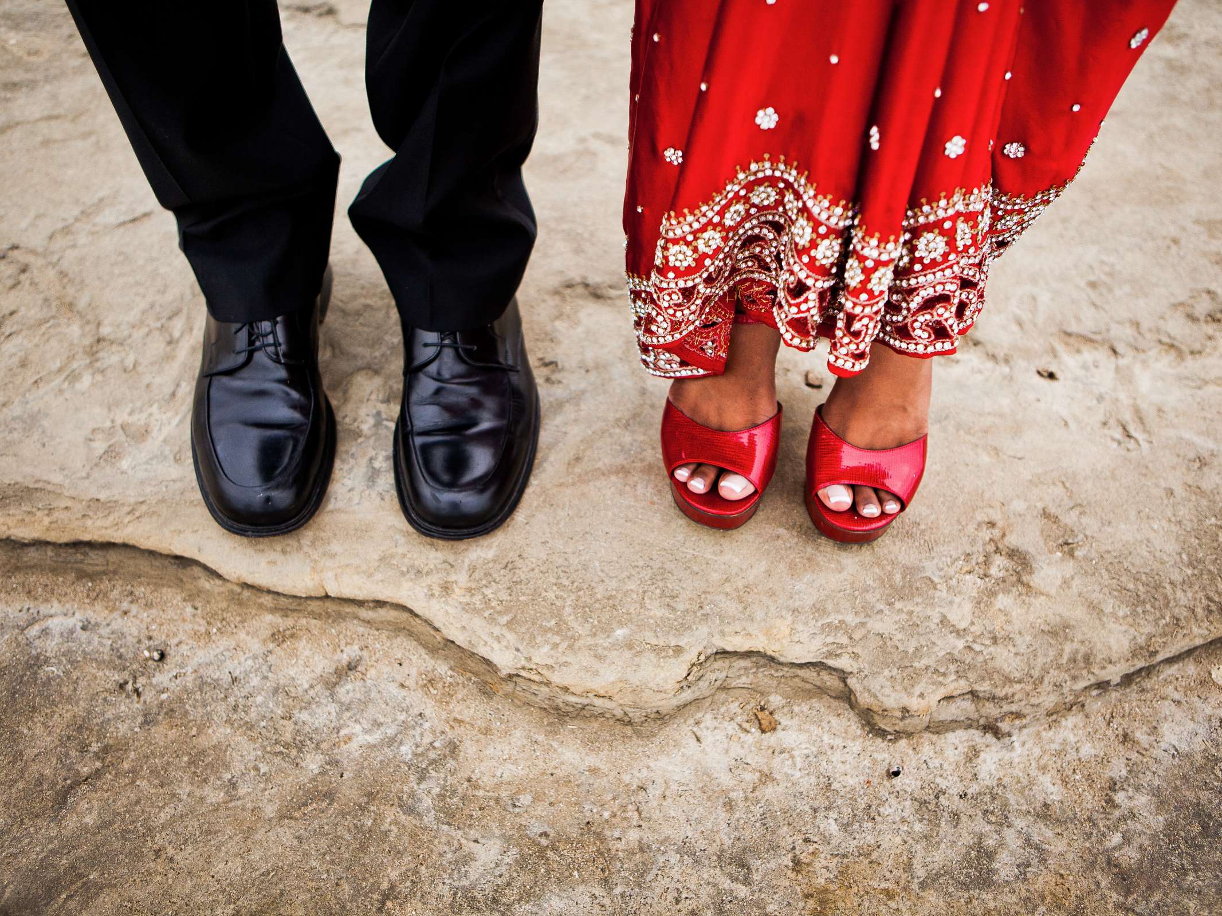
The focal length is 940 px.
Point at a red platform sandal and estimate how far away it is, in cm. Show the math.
Position in the image: (858, 472)
Endpoints: (806, 487), (924, 471)
Span in the image = √((924 − 806)² + (487 − 471)²) = 119 px
Actual span ≈ 8.9 cm
Depth = focal length × actual span / span in the image = 940 × 8.9 / 119 = 70.3 cm
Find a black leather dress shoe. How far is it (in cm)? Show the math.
Position in the image: (263, 421)
Endpoints: (254, 534), (271, 320)
Span in the image = √((271 − 254)² + (534 − 320)²) = 215 px
Actual span ≈ 16.6 cm
Depth = focal length × actual span / span in the image = 940 × 16.6 / 215 = 72.6 cm
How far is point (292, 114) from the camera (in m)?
0.686
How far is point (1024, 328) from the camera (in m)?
0.878
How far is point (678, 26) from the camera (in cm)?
53.9
